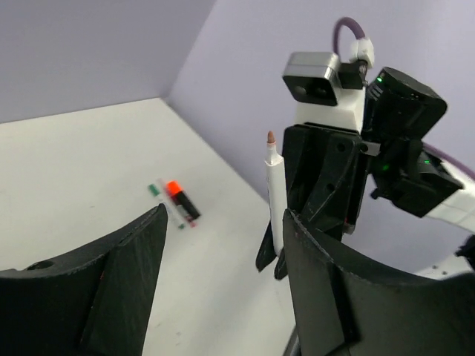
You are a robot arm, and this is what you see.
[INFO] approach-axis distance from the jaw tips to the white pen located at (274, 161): 4 centimeters
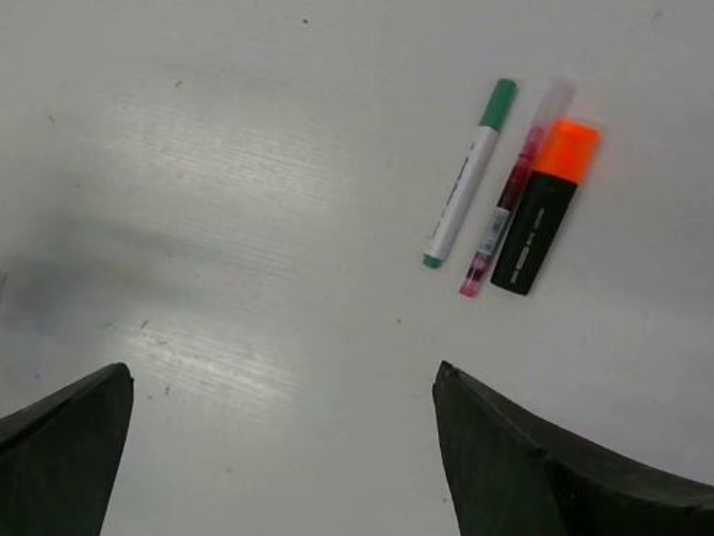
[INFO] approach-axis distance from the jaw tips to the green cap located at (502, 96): 24 centimeters
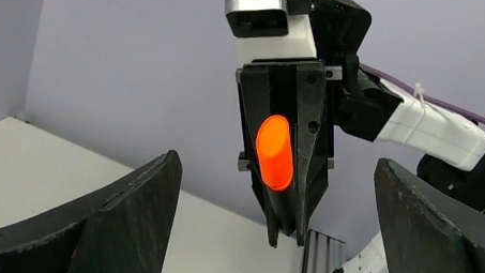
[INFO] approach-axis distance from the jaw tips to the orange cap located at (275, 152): 4 centimeters
